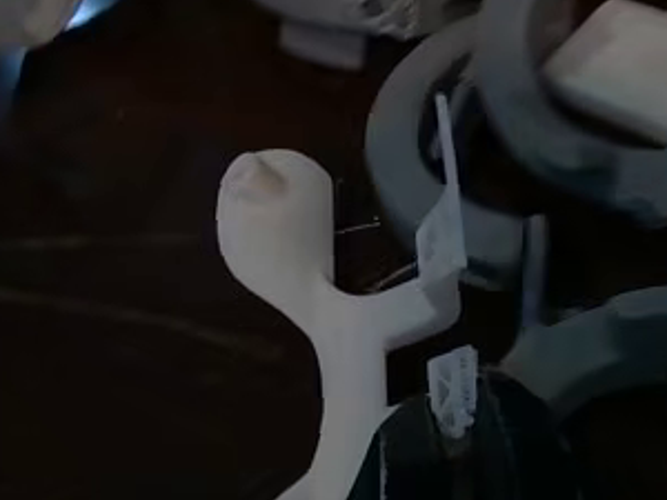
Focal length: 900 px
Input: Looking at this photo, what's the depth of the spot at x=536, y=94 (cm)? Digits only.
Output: 13.9
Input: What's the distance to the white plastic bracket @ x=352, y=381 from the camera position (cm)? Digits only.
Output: 12.3
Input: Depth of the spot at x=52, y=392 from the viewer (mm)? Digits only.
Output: 148
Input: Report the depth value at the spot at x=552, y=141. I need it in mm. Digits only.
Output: 133
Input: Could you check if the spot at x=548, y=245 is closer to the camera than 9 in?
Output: Yes
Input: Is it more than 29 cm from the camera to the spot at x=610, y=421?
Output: No
